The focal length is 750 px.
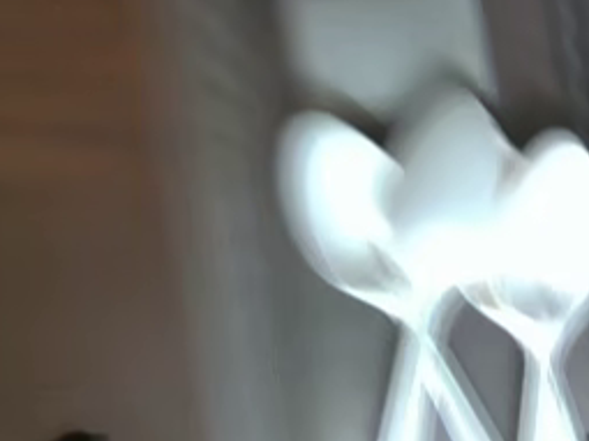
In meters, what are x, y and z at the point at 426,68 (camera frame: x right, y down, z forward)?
(0.046, -0.053, 0.260)

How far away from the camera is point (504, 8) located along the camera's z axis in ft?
0.850

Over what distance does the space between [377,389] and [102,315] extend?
0.324 feet

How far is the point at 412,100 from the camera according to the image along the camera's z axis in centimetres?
26.0

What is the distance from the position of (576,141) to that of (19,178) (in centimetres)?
19.4

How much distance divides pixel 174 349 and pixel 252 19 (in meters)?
0.117

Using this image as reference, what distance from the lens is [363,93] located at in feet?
0.855

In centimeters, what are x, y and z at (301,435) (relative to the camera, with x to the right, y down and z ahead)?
(0.3, 7.5, 26.5)

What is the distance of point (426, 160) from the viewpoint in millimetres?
260

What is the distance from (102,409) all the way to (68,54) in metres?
0.123

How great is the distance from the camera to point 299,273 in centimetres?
26.3

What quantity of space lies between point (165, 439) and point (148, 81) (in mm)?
124

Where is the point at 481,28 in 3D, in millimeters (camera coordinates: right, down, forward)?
(66, -67, 259)

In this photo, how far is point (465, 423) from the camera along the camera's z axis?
26.3cm

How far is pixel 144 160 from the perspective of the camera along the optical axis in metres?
0.262

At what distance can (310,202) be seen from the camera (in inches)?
10.22

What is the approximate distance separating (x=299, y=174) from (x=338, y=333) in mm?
57

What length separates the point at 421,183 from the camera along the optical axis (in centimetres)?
26.0
